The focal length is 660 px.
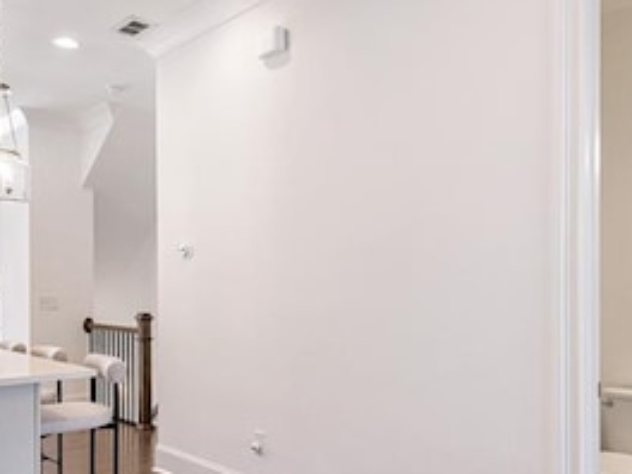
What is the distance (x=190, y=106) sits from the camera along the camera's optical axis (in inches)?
173

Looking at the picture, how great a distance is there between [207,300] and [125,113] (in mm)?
2953

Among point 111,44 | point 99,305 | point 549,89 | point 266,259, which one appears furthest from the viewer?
point 99,305

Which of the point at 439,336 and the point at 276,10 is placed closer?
the point at 439,336

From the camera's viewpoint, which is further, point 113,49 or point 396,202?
point 113,49

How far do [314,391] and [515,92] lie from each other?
174 cm

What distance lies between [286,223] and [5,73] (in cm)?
317

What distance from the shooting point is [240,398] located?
3.83 metres

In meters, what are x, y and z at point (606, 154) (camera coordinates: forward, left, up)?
(3.82, -1.66, 0.45)

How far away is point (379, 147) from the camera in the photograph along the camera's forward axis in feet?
10.2

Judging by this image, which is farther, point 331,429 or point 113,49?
point 113,49

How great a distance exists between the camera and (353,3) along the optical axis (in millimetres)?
3327

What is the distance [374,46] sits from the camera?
3.19 meters

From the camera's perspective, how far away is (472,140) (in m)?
2.71

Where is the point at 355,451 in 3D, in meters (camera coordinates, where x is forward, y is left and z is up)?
(3.12, -0.19, -1.04)

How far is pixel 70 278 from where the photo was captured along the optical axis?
6.60m

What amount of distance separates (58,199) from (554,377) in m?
5.61

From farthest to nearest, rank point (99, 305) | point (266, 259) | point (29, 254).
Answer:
point (99, 305), point (29, 254), point (266, 259)

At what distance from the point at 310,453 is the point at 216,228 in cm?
151

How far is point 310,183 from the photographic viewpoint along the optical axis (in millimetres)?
3471

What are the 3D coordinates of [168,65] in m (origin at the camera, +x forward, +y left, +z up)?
(4.62, 1.00, 1.14)

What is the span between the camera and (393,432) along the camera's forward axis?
294 centimetres

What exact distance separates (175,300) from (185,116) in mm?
1220
